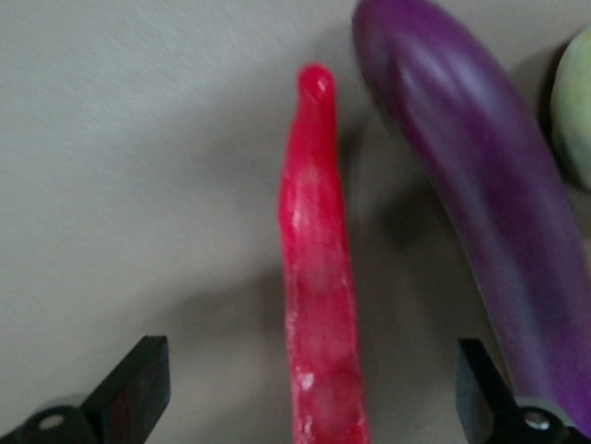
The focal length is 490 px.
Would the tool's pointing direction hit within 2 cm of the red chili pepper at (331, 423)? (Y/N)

N

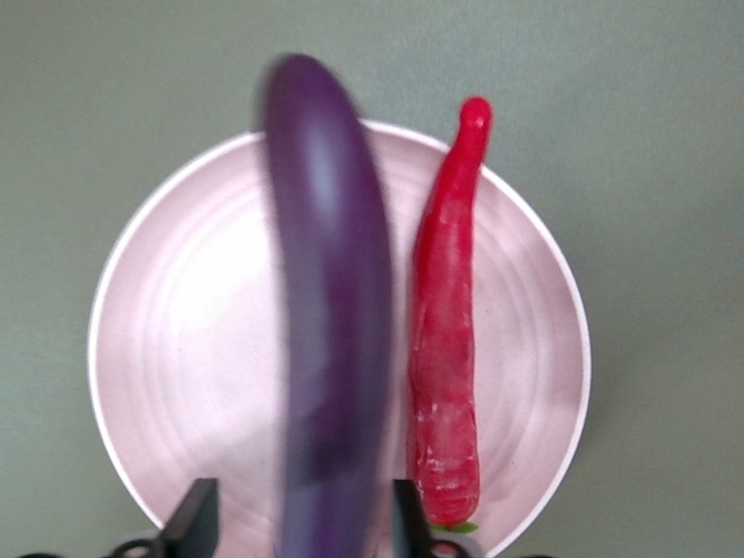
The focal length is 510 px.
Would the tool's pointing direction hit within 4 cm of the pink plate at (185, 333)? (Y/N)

N

